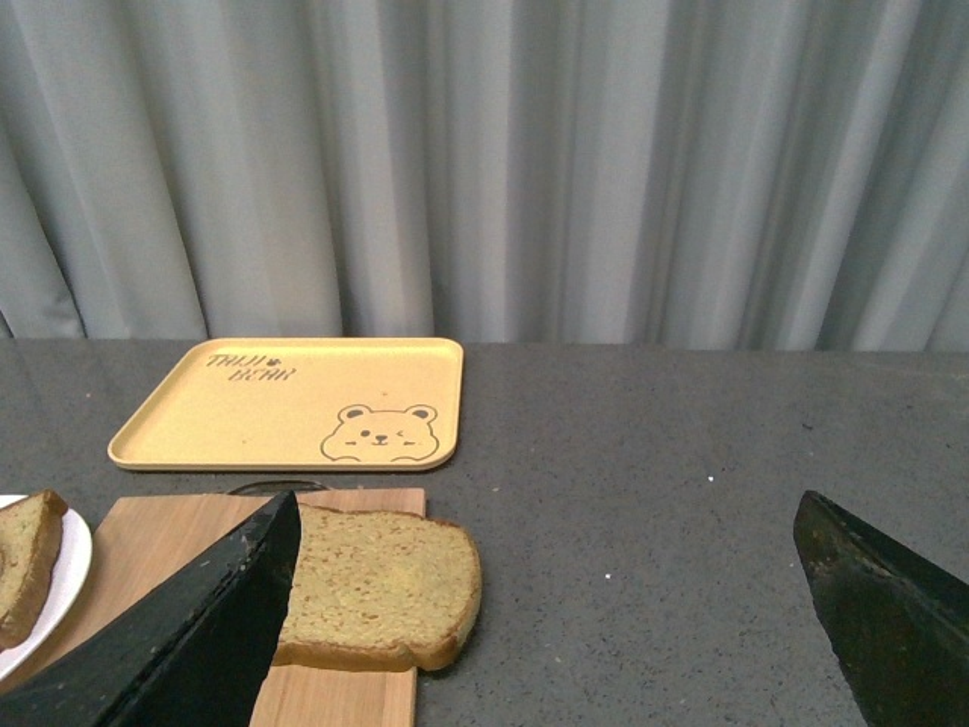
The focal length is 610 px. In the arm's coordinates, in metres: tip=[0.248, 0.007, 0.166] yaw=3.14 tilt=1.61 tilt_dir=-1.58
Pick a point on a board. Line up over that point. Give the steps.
Board: pixel (165, 538)
Going straight down, the gripper lands: below the picture
Error right in the picture ~ -0.244 m
Error up in the picture ~ 0.247 m
Picture right, in the arm's axes = (cos(yaw), sin(yaw)) = (cos(3.14), sin(3.14)) = (-1.000, 0.002)
Picture up, in the arm's axes = (-sin(yaw), cos(yaw)) = (-0.002, -1.000)
Move = error right * picture right + error up * picture up = -0.244 * (-1.000, 0.002) + 0.247 * (-0.002, -1.000) = (0.244, -0.247) m
Goal = tip + move = (0.248, 0.007) + (0.244, -0.247) = (0.492, -0.240) m
Distance to move = sqrt(0.244**2 + (-0.247)**2) = 0.347 m
Lined up to begin with (within 0.02 m)? 0.347 >= 0.02, so no
